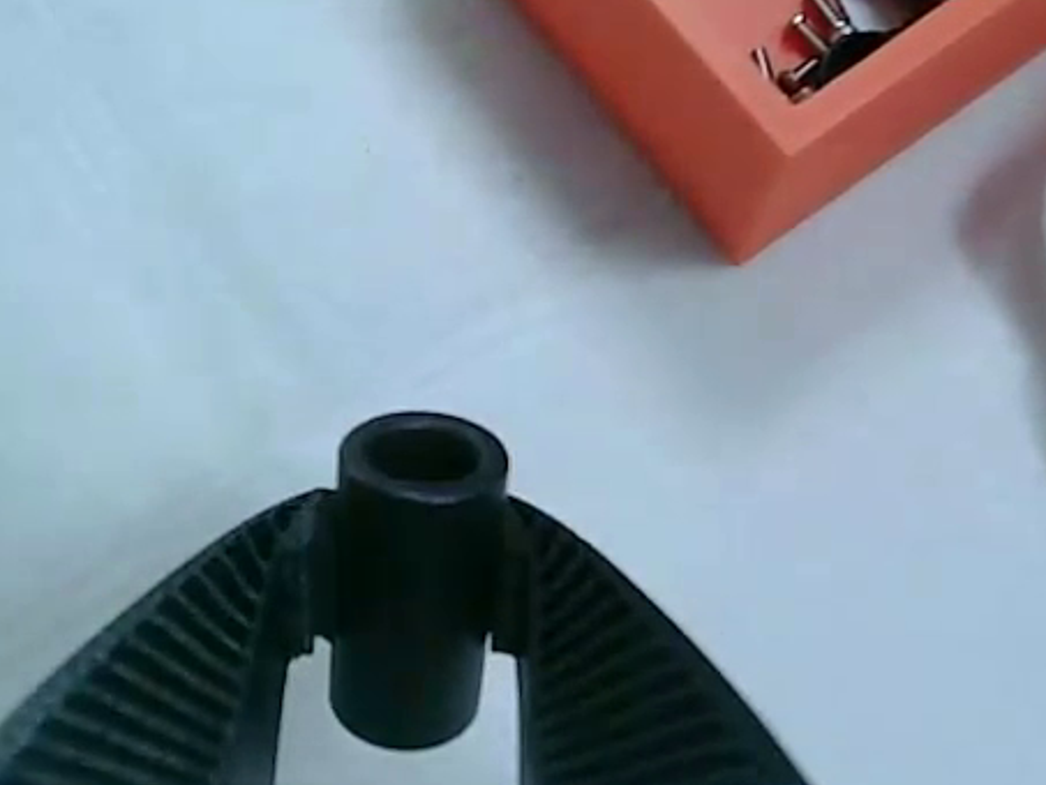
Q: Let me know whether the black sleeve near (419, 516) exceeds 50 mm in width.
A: No
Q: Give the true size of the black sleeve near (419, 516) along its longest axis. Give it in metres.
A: 0.043 m end to end.
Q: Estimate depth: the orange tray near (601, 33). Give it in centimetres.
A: Approximately 17.8 cm.
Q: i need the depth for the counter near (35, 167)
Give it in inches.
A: I'd say 8.5 in.
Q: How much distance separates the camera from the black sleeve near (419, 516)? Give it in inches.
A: The depth is 4.7 in.
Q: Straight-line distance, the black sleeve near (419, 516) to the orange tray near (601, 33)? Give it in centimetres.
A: I'd say 10.0 cm.
